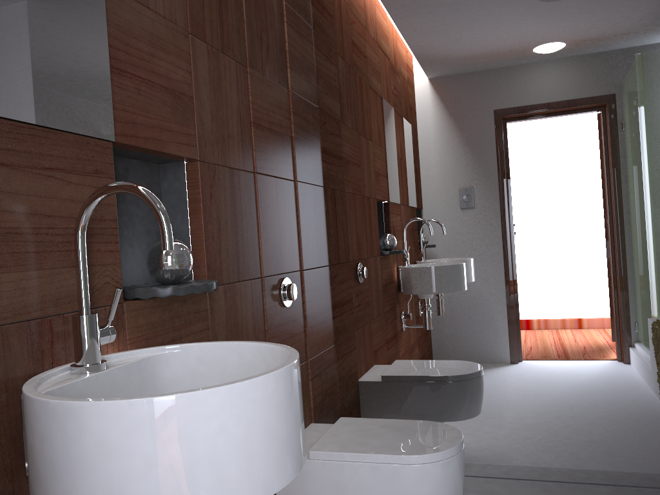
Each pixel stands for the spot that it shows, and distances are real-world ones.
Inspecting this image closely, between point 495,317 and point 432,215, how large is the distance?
0.44m

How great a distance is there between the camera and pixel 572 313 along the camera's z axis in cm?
202

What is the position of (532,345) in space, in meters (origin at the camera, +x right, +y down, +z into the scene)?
(0.73, 0.35, 2.07)

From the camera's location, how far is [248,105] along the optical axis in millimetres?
1715

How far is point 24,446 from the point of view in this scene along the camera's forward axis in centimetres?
85

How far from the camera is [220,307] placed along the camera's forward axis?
148 cm

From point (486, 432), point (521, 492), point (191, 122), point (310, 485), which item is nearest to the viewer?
point (191, 122)

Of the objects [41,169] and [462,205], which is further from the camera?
[462,205]

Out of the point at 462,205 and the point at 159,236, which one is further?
the point at 462,205

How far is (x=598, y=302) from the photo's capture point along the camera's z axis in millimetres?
1995

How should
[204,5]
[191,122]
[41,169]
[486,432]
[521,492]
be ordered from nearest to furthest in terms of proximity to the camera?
[41,169], [191,122], [204,5], [521,492], [486,432]

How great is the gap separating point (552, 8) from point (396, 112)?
25.6 inches

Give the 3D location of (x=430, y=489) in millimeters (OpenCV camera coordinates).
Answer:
(281, 675, 1593)

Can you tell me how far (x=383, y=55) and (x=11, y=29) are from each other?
5.04 ft

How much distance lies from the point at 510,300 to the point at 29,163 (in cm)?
166

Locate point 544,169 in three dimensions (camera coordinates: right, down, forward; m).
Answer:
(0.76, -0.28, 2.04)

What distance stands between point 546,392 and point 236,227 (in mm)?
1278

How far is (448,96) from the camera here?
2139 millimetres

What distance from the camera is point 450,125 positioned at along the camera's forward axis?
7.01ft

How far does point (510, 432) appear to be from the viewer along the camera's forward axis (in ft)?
6.89

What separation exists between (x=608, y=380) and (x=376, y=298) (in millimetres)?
867

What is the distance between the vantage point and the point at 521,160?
2061mm

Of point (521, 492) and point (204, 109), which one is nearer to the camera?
point (204, 109)
